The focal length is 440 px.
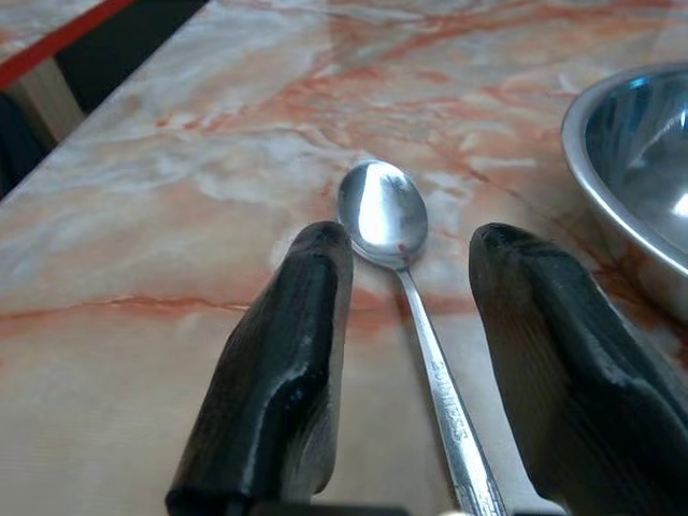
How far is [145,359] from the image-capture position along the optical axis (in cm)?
16.2

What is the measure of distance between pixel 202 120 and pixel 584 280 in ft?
0.919

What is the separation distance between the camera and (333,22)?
16.93 inches

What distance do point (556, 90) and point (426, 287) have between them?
20.1 cm

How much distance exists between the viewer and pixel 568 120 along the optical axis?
0.570ft

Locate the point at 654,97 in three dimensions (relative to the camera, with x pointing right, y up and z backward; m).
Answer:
(0.137, 0.068, -0.189)

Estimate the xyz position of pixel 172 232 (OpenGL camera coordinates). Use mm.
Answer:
(-85, 10, -214)

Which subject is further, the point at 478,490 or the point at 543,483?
the point at 478,490

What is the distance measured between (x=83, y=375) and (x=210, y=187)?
0.116 metres

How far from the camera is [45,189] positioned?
0.251m

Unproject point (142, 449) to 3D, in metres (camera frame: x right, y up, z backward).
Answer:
(-0.065, -0.064, -0.138)

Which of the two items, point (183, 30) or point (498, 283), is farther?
point (183, 30)

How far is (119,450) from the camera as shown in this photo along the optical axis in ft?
0.453

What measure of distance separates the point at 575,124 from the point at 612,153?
2.5 centimetres

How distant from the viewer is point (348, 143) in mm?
260

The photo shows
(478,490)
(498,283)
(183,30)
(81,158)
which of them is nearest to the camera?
(498,283)

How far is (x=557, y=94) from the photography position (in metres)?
0.286

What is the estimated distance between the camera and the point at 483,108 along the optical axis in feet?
0.916

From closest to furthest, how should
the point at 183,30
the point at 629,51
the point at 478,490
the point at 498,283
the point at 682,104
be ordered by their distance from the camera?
the point at 498,283 < the point at 478,490 < the point at 682,104 < the point at 629,51 < the point at 183,30

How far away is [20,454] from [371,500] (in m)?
0.114

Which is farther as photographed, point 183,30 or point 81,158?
point 183,30

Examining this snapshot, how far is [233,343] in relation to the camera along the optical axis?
0.216ft

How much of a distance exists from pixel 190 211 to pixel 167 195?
0.076ft
